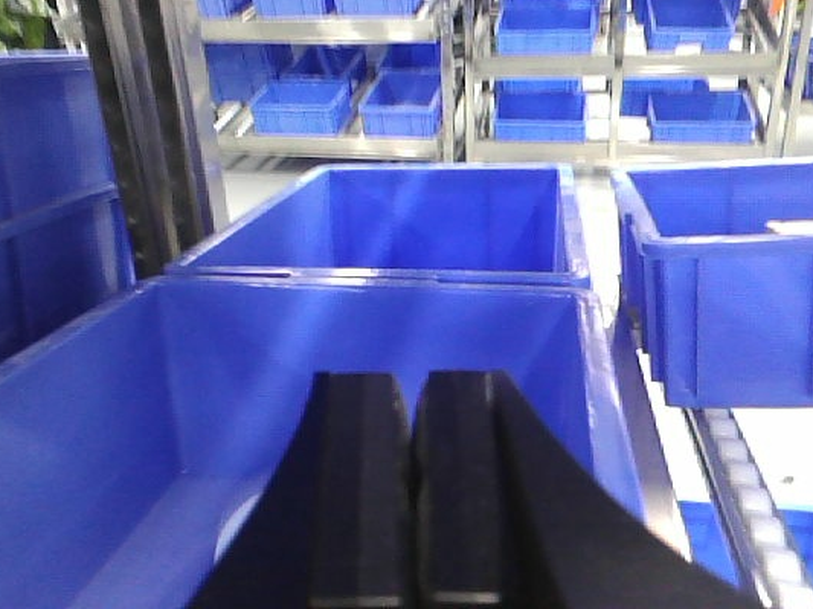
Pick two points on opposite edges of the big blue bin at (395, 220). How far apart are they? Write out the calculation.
Actual size ≈ 35.8 cm
Opposite edges: (243, 216), (580, 226)
Size in pixels = √((580 - 243)² + (226 - 216)²) = 337 px
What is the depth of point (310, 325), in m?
0.583
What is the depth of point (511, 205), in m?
1.006
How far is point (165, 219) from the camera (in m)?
0.856
